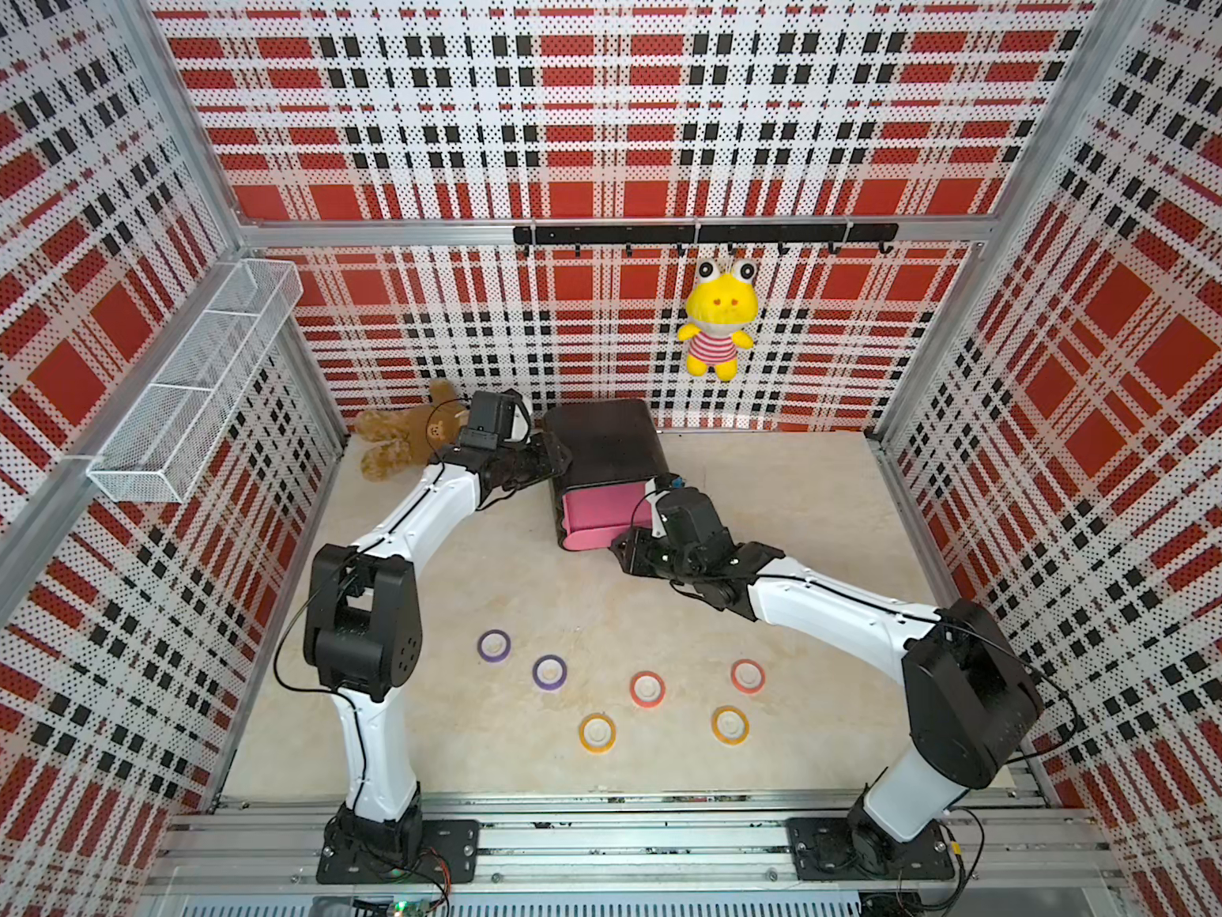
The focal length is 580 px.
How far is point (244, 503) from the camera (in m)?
0.954
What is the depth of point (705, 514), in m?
0.680
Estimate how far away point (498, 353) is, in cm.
114.7
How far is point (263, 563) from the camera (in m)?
1.008
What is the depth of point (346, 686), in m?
0.563
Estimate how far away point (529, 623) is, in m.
0.966
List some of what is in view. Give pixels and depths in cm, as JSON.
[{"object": "red tape roll", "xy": [647, 689], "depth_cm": 89.2}, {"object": "brown teddy bear", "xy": [400, 440], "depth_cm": 114.5}, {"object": "yellow frog plush toy", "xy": [722, 303], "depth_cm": 93.4}, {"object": "white wire mesh basket", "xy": [254, 298], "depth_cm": 91.4}, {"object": "aluminium mounting rail", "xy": [740, 847], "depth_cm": 76.2}]
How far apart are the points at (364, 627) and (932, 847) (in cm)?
76.2
